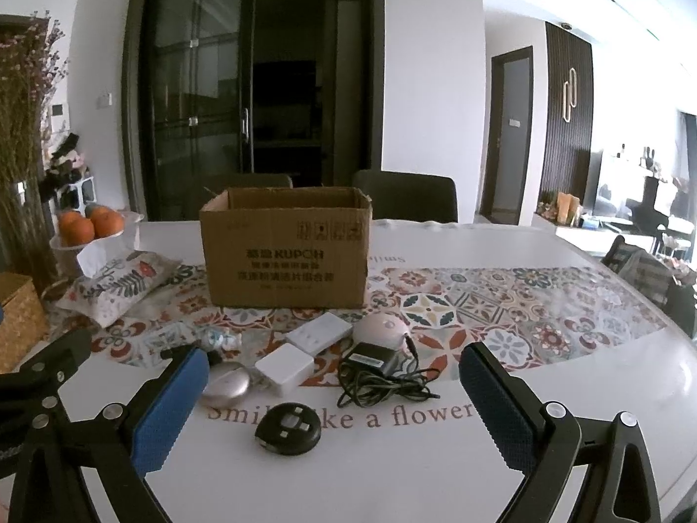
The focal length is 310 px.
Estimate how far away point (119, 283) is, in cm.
39.4
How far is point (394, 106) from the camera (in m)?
1.44
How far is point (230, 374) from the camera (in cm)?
28.3
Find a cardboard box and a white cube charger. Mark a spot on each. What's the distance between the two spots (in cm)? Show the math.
Cardboard box: at (277, 246), depth: about 39.9 cm
White cube charger: at (288, 367), depth: about 30.7 cm
Gap in the image plane: about 13.4 cm
Depth gap = 39.9 - 30.7 = 9.2 cm
Straight-line distance = sqrt(gap in the image plane^2 + depth gap^2) = sqrt(13.4^2 + 9.2^2) = 16.3 cm
